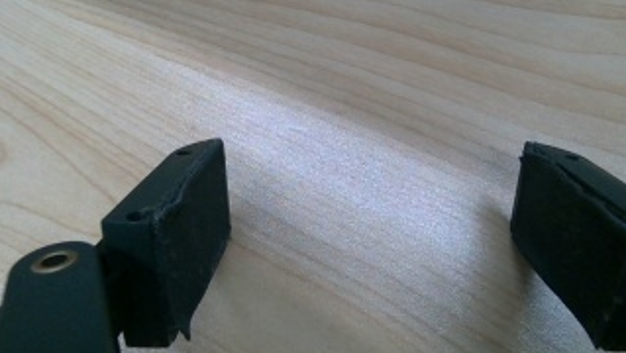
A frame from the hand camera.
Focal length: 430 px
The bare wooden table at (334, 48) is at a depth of 5.1 inches.
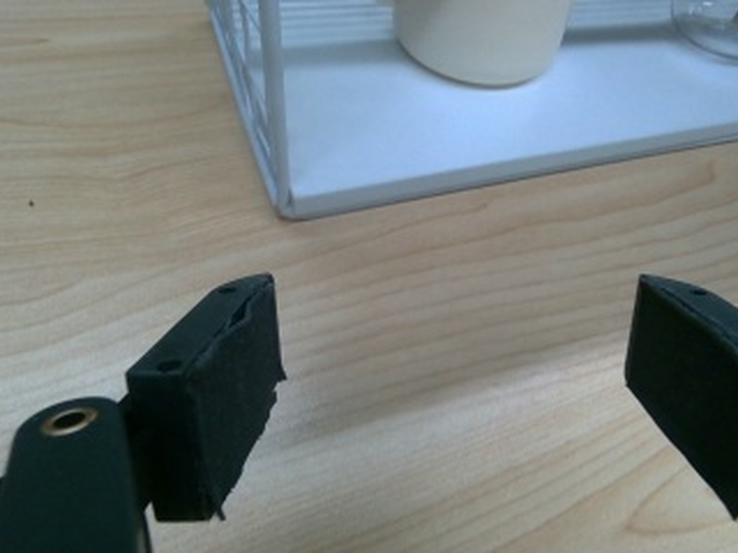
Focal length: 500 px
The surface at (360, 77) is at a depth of 9.2 inches.
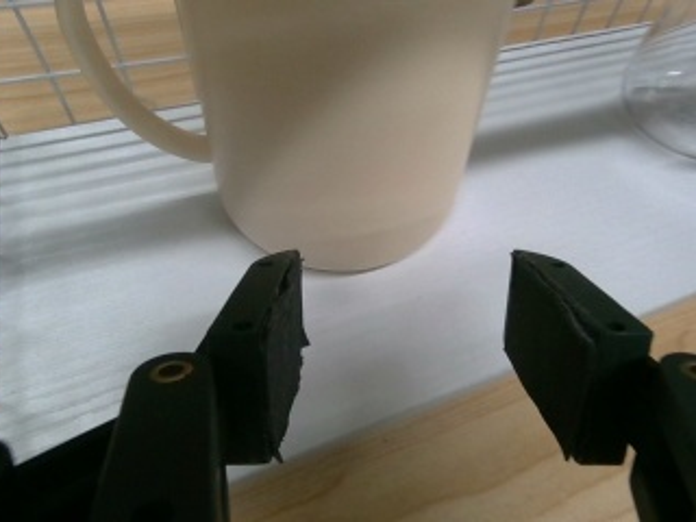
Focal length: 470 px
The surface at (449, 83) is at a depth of 4.4 inches.
